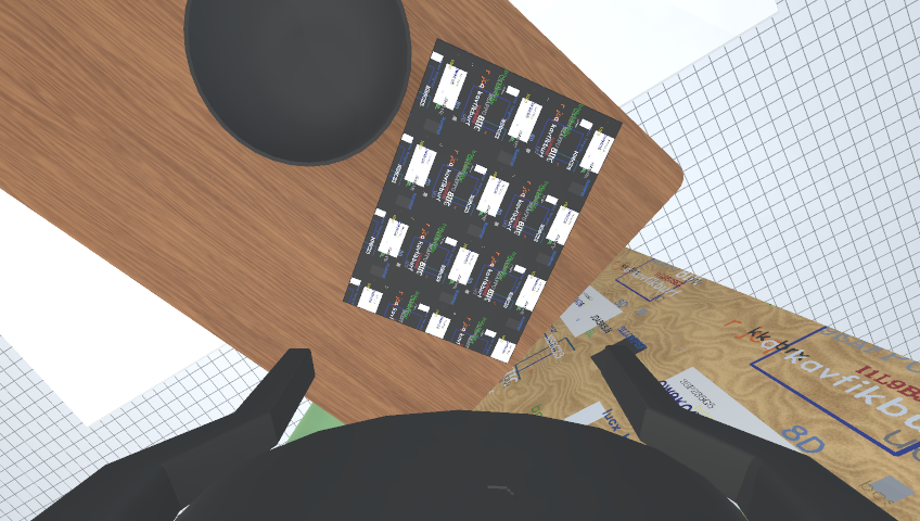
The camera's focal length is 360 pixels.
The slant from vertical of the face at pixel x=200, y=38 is 24°.
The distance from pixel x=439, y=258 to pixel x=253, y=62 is 21.3 cm.
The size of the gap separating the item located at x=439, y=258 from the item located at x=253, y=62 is 1.0 cm.
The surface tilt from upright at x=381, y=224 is 90°.
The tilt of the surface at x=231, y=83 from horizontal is 50°.
